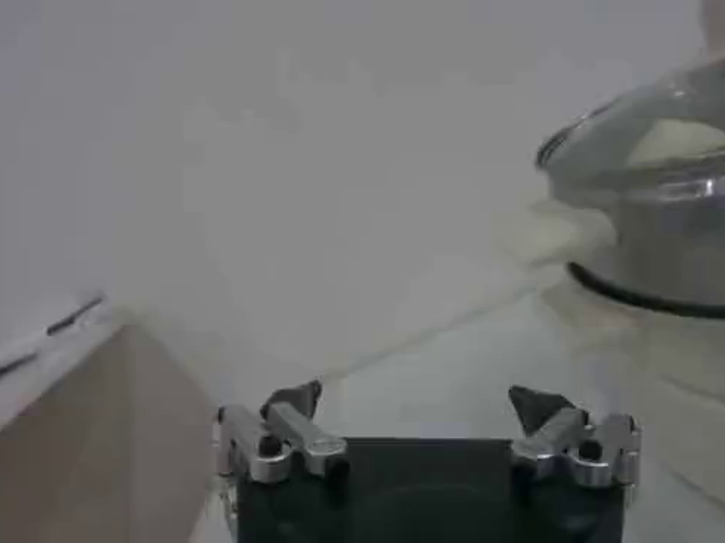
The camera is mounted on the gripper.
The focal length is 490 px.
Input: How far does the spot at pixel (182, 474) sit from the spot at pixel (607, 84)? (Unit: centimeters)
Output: 76.2 centimeters
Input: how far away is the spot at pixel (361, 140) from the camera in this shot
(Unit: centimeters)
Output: 57.7 centimeters
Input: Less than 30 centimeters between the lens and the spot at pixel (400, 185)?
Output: Nope
